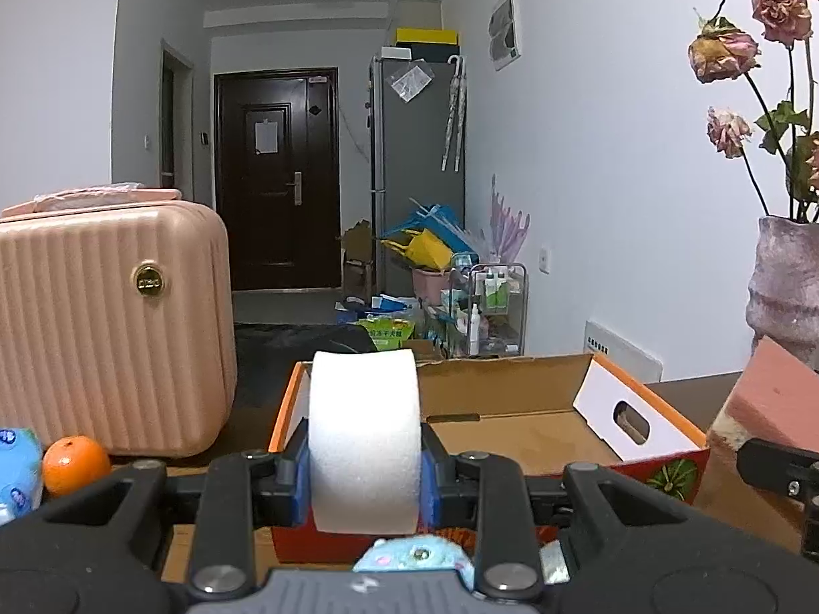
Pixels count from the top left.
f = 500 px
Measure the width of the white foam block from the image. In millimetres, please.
~29 mm.
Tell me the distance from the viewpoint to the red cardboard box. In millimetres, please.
~533 mm.
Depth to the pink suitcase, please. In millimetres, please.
~386 mm.
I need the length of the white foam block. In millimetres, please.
~52 mm.
